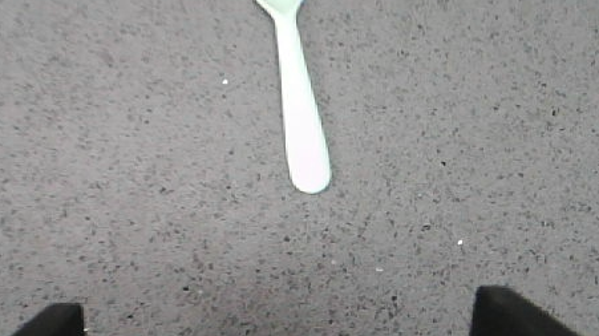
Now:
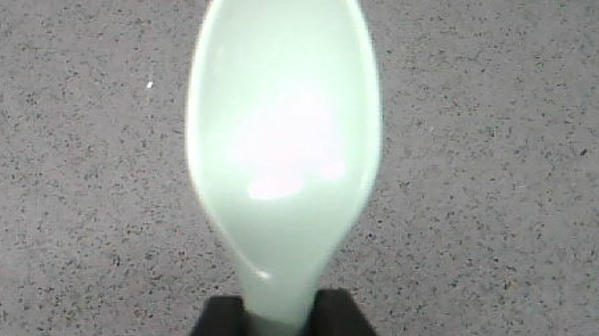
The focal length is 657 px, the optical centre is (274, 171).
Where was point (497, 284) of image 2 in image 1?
[543, 111]
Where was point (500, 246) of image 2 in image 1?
[547, 71]
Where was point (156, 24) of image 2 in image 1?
out of view
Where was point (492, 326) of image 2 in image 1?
[536, 153]
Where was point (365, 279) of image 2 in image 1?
[395, 98]
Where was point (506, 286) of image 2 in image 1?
[553, 113]
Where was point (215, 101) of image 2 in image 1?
moved
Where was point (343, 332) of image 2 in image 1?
on the gripper
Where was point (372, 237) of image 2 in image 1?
[404, 54]
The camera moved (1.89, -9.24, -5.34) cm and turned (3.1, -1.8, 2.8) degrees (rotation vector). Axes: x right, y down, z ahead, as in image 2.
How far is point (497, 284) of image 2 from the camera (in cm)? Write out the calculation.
In image 1: (543, 111)
Lens distortion: small
With the camera's turn undone = (543, 111) rotated by (-3.1, 1.8, -2.8) degrees = (564, 132)
Disparity in y = 132 - 284 = -152 px
Pixels from centre = 132 - 171 = -39 px
Depth = (focal length × move down - pixels from centre × move ahead) / disparity = (657 × (-9.24) - (-39) × (-5.34)) / (-152) = (-6070.68 - 208.26) / (-152) = -6278.94 / (-152) = 41.3 cm
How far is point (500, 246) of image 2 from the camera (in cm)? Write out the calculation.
In image 1: (547, 71)
Lens distortion: small
With the camera's turn undone = (547, 71) rotated by (-3.1, 1.8, -2.8) degrees = (565, 92)
Disparity in y = 92 - 246 = -154 px
Pixels from centre = 92 - 171 = -79 px
Depth = (focal length × move down - pixels from centre × move ahead) / disparity = (657 × (-9.24) - (-79) × (-5.34)) / (-154) = (-6070.68 - 421.86) / (-154) = -6492.54 / (-154) = 42.2 cm
